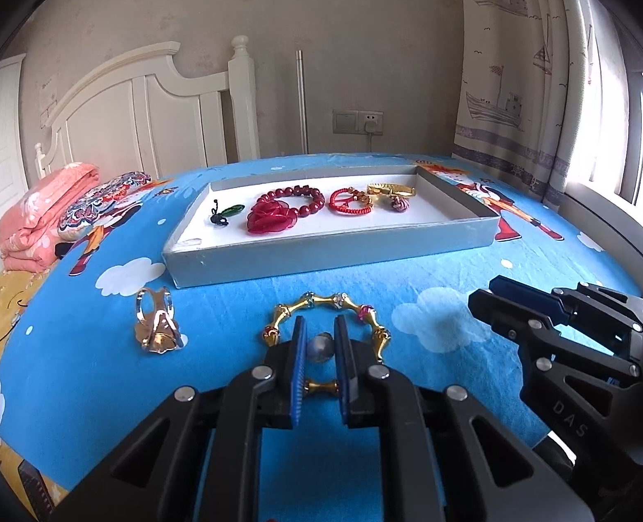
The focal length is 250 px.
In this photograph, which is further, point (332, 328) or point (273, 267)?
point (273, 267)

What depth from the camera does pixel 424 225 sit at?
0.182 metres

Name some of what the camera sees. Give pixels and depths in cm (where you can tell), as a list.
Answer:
- curtain (527, 94)
- white headboard (156, 110): 68.9 cm
- gold bangle (392, 191)
- red cord bracelet (348, 203)
- folded pink blanket (38, 214)
- grey tray (321, 259): 18.3 cm

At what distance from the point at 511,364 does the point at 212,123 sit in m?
0.968

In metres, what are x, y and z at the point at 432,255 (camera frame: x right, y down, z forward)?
(0.095, -0.005, 0.203)

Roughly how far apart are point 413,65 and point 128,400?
103.1 centimetres

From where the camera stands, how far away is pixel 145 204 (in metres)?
0.346

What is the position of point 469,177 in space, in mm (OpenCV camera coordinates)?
(294, -167, 425)

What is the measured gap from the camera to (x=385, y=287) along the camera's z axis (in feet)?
0.567

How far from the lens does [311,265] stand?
0.185 meters

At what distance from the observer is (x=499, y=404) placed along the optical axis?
3.60 inches

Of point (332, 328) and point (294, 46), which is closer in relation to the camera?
point (332, 328)

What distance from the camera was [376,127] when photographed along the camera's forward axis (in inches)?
31.00

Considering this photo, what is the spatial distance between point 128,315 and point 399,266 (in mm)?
217

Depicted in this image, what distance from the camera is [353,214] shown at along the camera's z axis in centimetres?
26.3

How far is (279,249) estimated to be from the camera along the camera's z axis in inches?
6.75

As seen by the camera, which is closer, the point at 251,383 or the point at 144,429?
the point at 144,429
